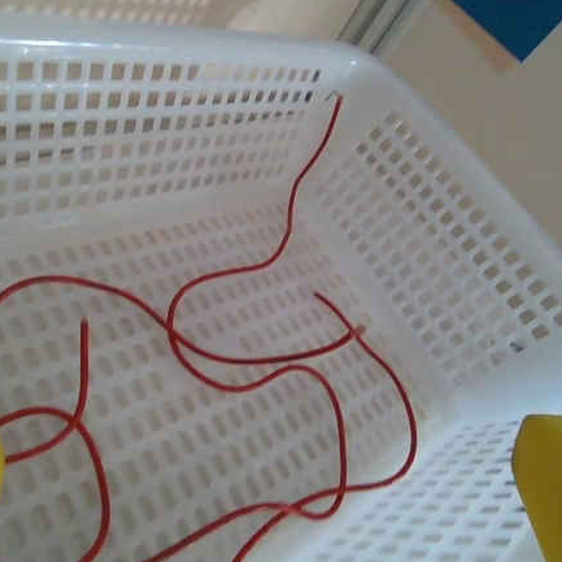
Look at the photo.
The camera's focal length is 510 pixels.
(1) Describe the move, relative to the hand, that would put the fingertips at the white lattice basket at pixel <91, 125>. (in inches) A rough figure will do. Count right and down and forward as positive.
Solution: (-3, -1, 7)
